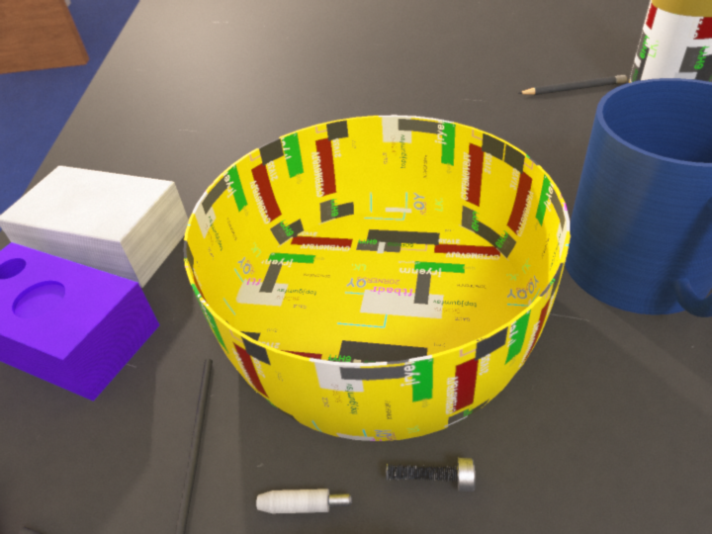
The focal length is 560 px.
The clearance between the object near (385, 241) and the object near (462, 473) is 1.3 cm.
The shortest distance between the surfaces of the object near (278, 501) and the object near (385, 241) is 2.8 cm.
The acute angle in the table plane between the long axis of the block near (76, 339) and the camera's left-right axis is 25°.
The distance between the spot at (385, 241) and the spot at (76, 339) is 20.2 cm.
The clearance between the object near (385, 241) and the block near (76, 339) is 4.4 cm.
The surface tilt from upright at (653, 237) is 0°.
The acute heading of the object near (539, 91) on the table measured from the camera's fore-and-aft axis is 88°.
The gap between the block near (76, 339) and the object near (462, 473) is 17.5 cm.
